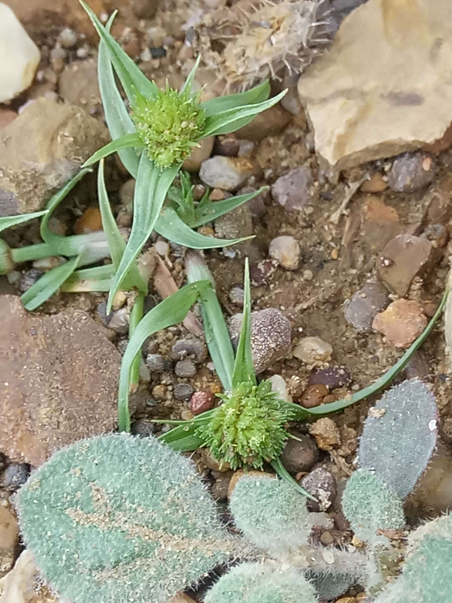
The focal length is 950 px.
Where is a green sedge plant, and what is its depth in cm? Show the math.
Pixel: (159, 135)
Edge pixels: (108, 311), (113, 14)
Apparent size = √((113 - 108)² + (311 - 14)²) = 297 px
True size ≈ 4.2 cm
Depth = focal length × true size / apparent size = 950 × 4.2 / 297 = 13.4 cm
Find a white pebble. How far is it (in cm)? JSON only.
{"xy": [285, 251], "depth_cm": 14.8}
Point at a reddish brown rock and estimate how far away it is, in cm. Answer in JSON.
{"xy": [405, 261], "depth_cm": 14.3}
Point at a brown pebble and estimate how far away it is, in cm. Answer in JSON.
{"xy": [400, 322], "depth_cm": 14.1}
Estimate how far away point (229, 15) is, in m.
0.15
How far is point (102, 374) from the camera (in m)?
0.14
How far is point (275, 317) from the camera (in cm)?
14.1
